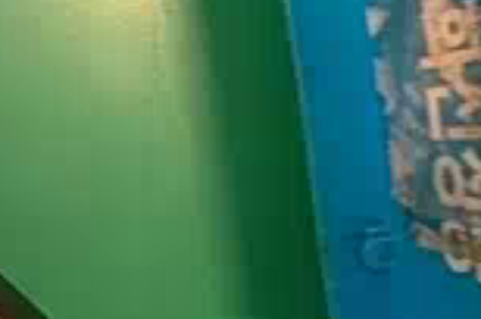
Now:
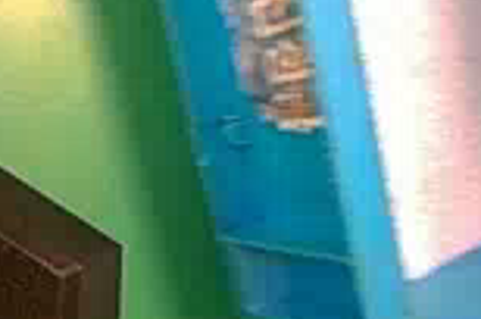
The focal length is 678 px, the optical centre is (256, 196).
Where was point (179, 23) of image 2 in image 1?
[317, 102]
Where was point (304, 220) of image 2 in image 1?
out of view
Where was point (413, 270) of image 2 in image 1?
out of view
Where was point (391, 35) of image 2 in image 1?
out of view
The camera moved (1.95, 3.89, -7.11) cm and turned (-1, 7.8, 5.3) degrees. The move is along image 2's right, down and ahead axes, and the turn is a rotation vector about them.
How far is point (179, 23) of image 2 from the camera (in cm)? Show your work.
In image 1: (317, 102)
Lens distortion: small
Without the rotation = (317, 102) rotated by (1, -7.8, -5.3) degrees = (215, 89)
Shift in y = 89 - 23 = 66 px
Pixels from centre = 89 - 196 = -107 px
Depth = (focal length · move down - pixels from centre · move ahead) / shift = (678 · 3.89 - (-107) · (-7.11)) / 66 = (2637.42 - 760.77) / 66 = 1876.65 / 66 = 28.4 cm
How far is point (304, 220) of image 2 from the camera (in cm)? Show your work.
In image 1: out of view, so can't triangulate
Depth by eye ≈ 26.9 cm
